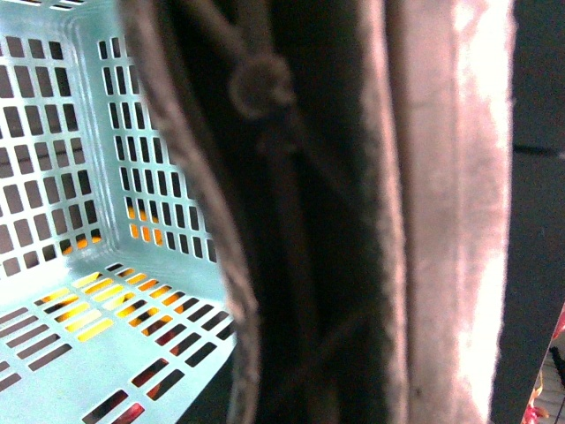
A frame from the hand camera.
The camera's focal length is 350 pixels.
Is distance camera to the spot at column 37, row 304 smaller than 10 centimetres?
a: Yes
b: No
b
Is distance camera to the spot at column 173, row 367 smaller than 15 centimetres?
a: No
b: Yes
a
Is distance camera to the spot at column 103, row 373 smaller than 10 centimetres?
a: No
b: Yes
a
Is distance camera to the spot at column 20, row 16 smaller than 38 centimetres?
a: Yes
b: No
a
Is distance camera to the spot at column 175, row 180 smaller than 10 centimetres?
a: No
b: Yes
a
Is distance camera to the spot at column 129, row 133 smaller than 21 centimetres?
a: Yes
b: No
b
